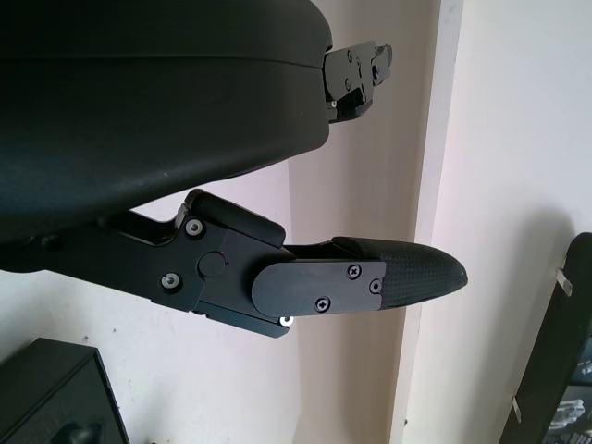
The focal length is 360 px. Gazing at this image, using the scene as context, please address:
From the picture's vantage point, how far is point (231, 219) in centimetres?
8.3

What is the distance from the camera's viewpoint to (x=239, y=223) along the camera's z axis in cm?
8.4
